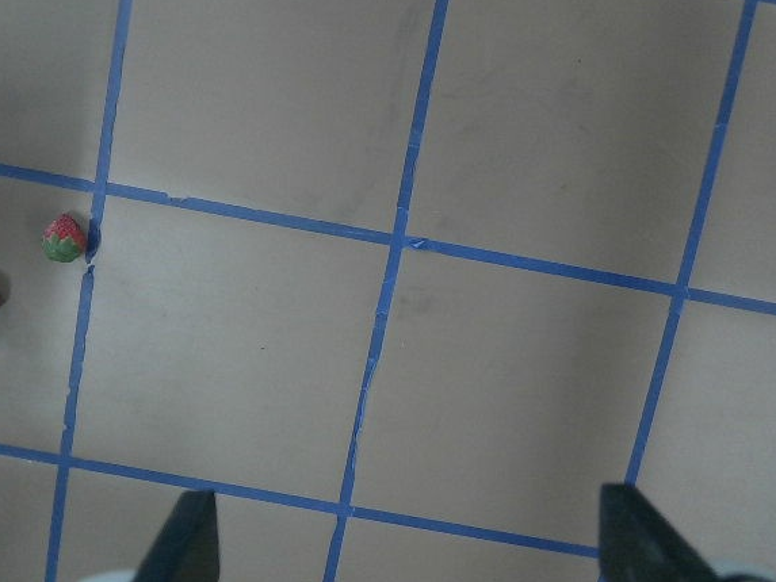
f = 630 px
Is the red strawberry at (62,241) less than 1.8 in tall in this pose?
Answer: yes
